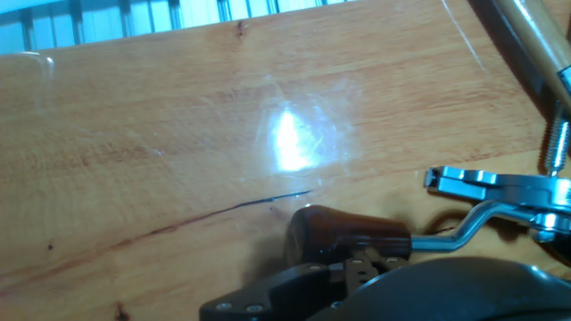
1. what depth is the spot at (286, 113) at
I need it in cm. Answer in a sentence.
From the lens, the spot at (286, 113) is about 36.7cm away.
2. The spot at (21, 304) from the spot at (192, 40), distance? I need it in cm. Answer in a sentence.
The vector from the spot at (21, 304) to the spot at (192, 40) has a length of 27.7cm.
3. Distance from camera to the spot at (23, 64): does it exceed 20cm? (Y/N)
Y
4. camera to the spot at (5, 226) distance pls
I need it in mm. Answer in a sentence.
The estimated depth of the spot at (5, 226) from the camera is 355mm.
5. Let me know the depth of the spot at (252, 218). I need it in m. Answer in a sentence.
The camera sees the spot at (252, 218) at a depth of 0.361m.
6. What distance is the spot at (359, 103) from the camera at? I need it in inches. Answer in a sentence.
The spot at (359, 103) appears at a camera distance of 14.5in.
